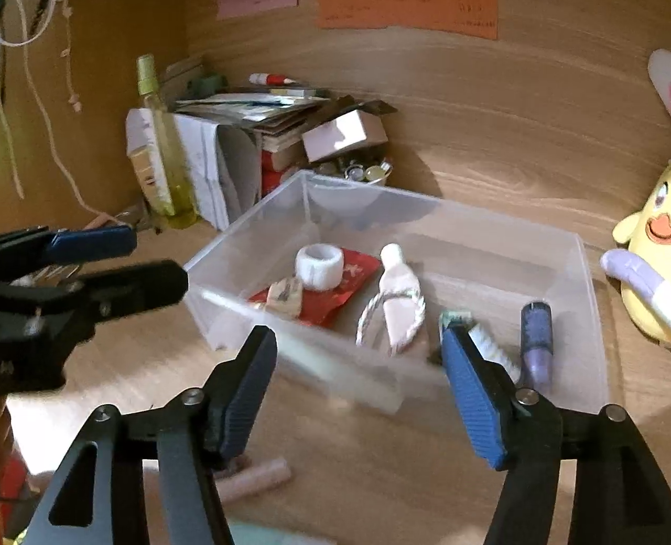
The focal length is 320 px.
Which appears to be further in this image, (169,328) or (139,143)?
(139,143)

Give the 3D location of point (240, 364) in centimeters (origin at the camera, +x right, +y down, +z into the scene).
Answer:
(-2.9, 2.8, 9.4)

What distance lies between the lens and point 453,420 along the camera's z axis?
16.2 cm

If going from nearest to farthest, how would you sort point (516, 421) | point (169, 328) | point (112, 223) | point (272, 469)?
point (516, 421)
point (272, 469)
point (169, 328)
point (112, 223)

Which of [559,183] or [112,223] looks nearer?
[559,183]

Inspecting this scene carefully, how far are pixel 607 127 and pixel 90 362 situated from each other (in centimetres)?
55.7

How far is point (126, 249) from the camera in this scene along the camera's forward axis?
0.167 meters

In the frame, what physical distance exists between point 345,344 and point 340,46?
0.342 metres

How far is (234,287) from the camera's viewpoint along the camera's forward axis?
24.3 centimetres

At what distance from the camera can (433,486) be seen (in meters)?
0.157

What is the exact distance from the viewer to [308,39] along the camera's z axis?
1.071 ft

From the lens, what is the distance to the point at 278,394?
214 millimetres

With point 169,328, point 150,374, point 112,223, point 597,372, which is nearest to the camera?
point 597,372

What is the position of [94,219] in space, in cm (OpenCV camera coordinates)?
(-36.6, -7.3, 38.5)

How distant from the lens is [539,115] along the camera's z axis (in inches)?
10.13

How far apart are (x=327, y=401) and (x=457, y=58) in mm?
341

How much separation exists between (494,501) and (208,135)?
14.83 inches

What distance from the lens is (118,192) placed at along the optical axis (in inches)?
16.22

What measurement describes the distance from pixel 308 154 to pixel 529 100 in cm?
24.9

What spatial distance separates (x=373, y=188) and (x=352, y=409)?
17.7cm

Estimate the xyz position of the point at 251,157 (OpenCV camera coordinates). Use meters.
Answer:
(-0.093, -0.123, 0.328)

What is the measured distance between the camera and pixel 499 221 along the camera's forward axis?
23.3cm

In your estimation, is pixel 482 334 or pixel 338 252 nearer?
pixel 482 334
